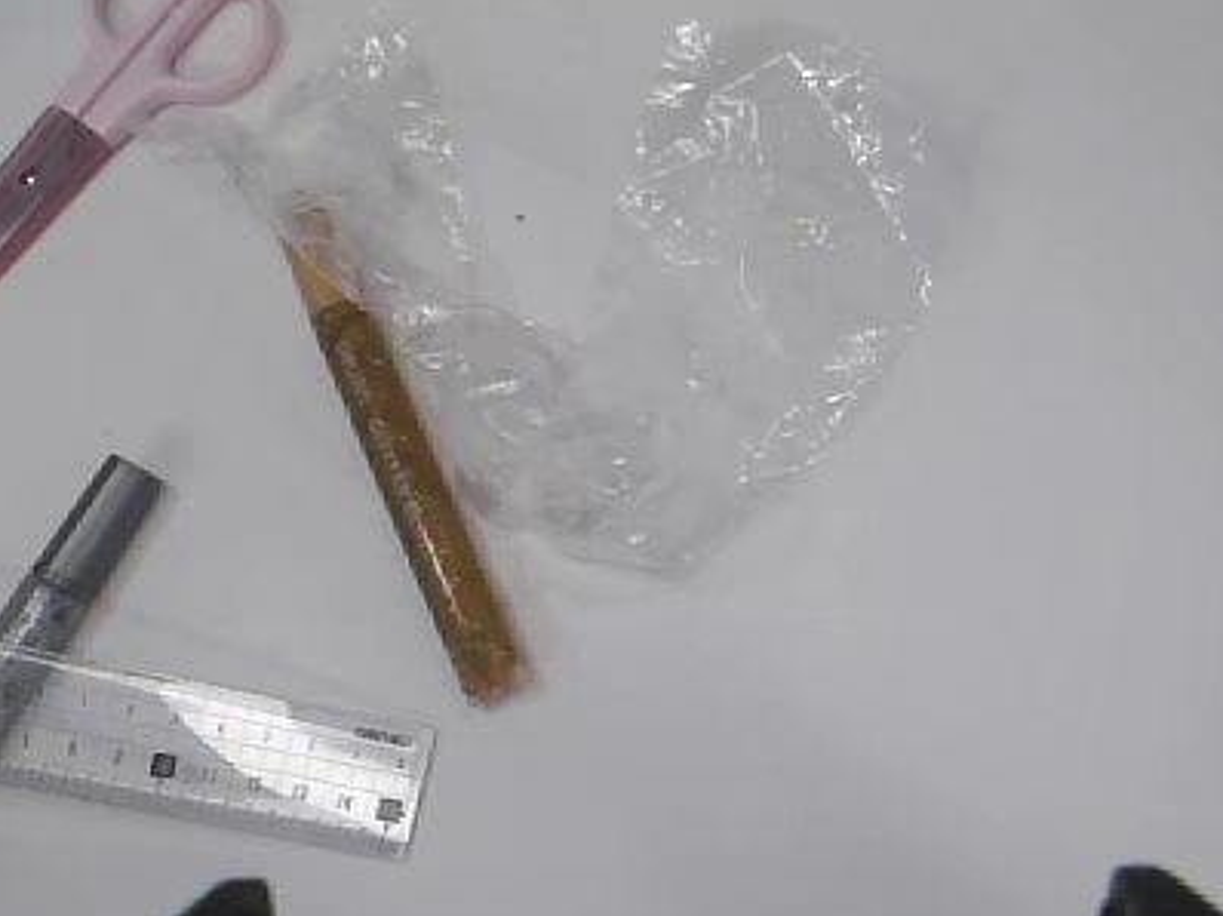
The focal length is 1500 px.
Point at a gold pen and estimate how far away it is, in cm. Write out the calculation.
Pixel: (471, 613)
Opposite edges: (327, 273), (505, 696)
Span in pixels = √((505 − 327)² + (696 − 273)²) = 459 px
True span ≈ 10.8 cm
Distance = focal length × true span / span in pixels = 1500 × 10.8 / 459 = 35.3 cm
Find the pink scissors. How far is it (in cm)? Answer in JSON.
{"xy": [127, 75], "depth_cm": 37.4}
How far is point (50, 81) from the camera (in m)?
0.381
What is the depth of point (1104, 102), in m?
0.347
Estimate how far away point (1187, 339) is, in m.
0.334
